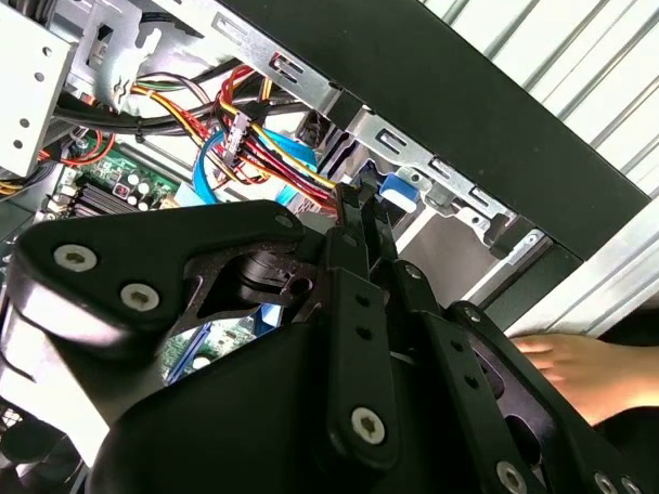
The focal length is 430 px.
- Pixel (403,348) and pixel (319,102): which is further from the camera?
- pixel (319,102)
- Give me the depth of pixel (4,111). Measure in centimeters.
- 15.8 cm
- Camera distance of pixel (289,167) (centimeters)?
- 20.0 cm
